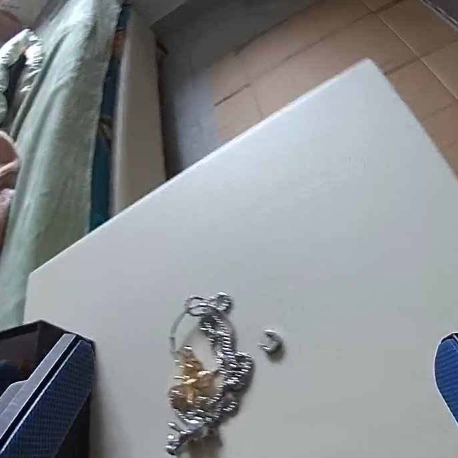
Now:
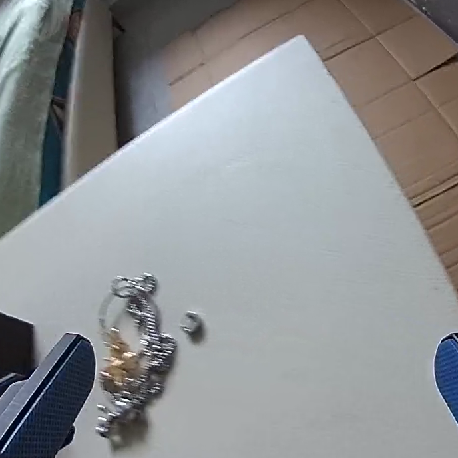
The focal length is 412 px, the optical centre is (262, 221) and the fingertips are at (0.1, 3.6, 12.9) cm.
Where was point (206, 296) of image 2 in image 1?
[285, 315]
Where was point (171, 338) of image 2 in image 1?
[248, 357]
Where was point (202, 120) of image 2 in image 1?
[272, 140]
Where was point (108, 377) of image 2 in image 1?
[180, 395]
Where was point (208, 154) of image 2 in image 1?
[280, 175]
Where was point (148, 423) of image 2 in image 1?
[221, 440]
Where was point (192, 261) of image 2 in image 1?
[270, 280]
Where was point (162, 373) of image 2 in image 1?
[238, 391]
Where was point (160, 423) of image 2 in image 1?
[233, 440]
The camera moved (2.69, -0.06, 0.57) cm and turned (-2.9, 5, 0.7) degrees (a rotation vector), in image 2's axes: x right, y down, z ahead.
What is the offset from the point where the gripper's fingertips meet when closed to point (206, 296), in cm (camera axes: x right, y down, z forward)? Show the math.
Same point in image 1: (285, 315)
Lens distortion: small
Without the rotation = (285, 315) rotated by (2.9, -5, -0.7) degrees = (250, 293)
Shift in x = 250 - 206 = 44 px
Pixels from centre = 250 - 262 = -12 px
Depth = (focal length · move right - pixels from centre · move ahead) / shift = (412 · 2.69 - (-12) · 0.57) / 44 = (1108.28 - (-6.84)) / 44 = 1115.12 / 44 = 25.3 cm
Right of the camera = (x - centre x) · depth / focal length = (206 - 262) · 25.3 / 412 = -3.4 cm
Down from the camera = (y - centre y) · depth / focal length = (296 - 221) · 25.3 / 412 = 4.6 cm
From the fingertips = (right, down, depth) - fingertips = (-3.4, 4.6, 25.3) - (0.1, 3.6, 12.9) = (-3.5, 1.0, 12.4) cm
Is that point where the fingertips would close? no
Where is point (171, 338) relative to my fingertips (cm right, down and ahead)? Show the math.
Same point in image 1: (248, 357)
Lens distortion: too large to triangulate
Estimated depth ≈ 24.4 cm
Right of the camera ≈ -5.7 cm
Down from the camera ≈ 7.3 cm
From the fingertips = (right, down, depth) - fingertips = (-5.7, 7.3, 24.4) - (0.1, 3.6, 12.9) = (-5.8, 3.7, 11.5) cm
Is that point where the fingertips would close? no
